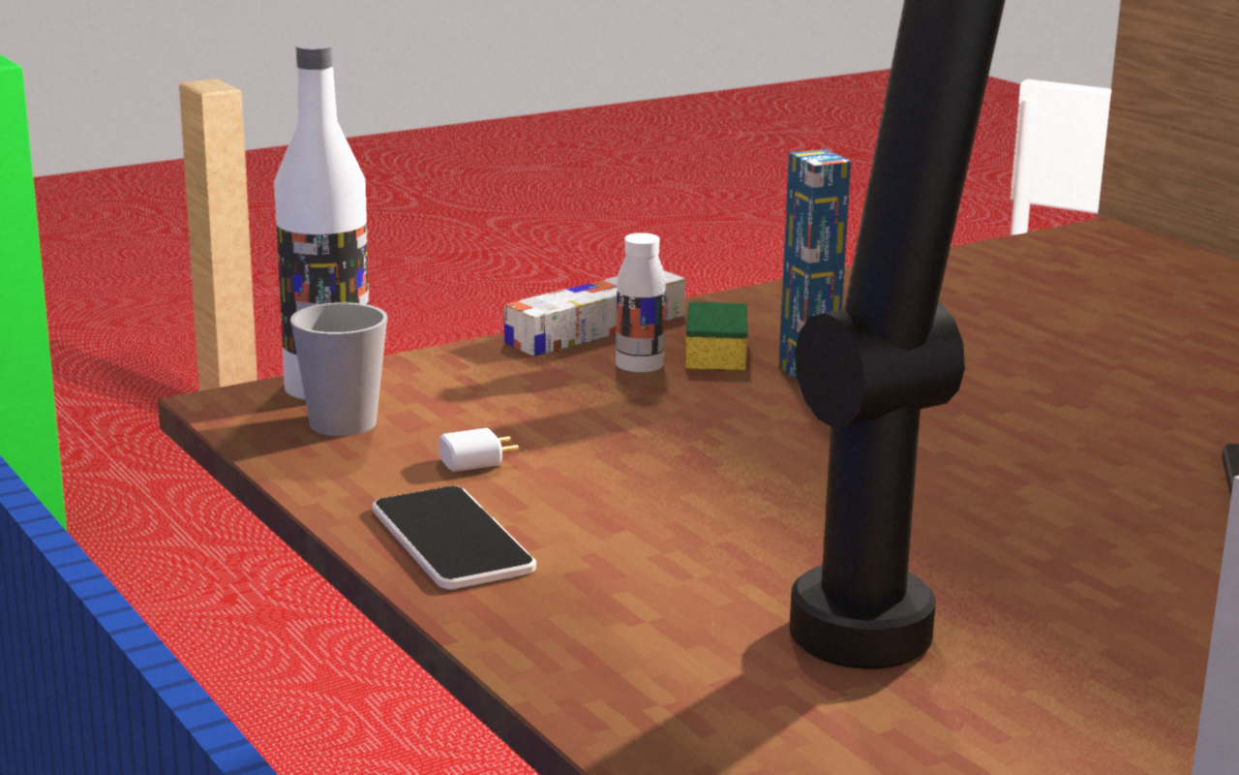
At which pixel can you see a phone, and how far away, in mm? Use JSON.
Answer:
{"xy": [453, 538], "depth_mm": 1397}

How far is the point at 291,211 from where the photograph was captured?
5.292ft

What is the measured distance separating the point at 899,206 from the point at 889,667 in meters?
0.31

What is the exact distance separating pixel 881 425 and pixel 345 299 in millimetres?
602

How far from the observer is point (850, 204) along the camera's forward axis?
5.74m

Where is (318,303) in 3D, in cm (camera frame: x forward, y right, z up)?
(163.6, -25.5, 7.1)

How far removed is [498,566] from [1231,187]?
3.625 ft

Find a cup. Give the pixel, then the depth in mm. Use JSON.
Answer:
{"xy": [341, 364], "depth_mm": 1565}

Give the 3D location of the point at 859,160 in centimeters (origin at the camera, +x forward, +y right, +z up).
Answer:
(624.3, 77.6, 73.5)

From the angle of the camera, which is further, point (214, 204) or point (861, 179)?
point (861, 179)

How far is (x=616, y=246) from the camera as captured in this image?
5300 mm

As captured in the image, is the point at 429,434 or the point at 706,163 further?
the point at 706,163

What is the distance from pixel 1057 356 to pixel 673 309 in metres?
0.37

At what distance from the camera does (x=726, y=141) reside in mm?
6449

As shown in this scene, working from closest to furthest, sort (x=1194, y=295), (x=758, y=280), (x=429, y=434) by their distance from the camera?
1. (x=429, y=434)
2. (x=1194, y=295)
3. (x=758, y=280)

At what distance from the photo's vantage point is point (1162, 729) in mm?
1179

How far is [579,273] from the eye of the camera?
506.4 cm

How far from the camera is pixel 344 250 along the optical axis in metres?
1.63

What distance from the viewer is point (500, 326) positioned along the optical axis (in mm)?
4658
